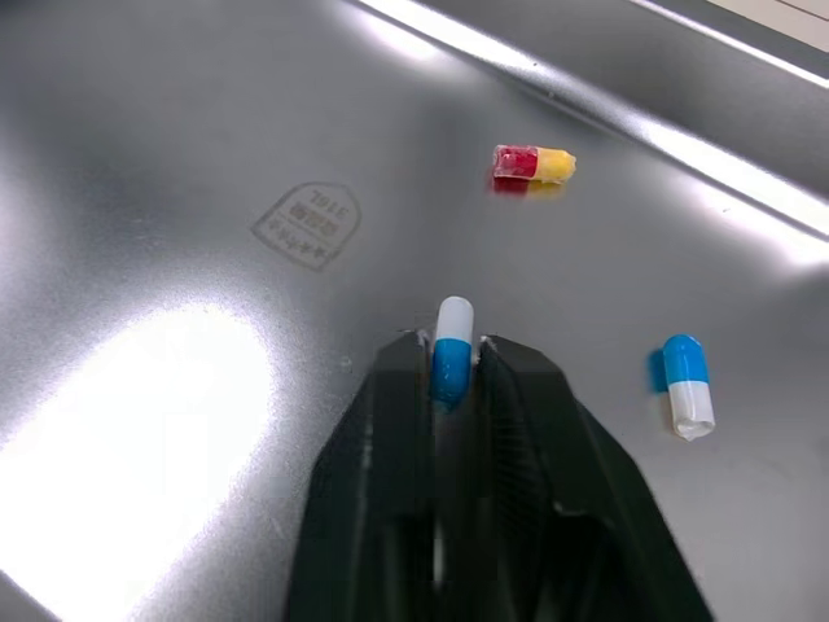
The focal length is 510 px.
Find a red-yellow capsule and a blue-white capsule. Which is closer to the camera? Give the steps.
Red-yellow capsule: at (535, 165), depth ≈ 12.2 cm
Blue-white capsule: at (451, 338), depth ≈ 10.1 cm
Comparison: 10.1 < 12.2
Answer: blue-white capsule
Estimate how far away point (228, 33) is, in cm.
14.2
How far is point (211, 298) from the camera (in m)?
0.106
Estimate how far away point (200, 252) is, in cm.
11.0
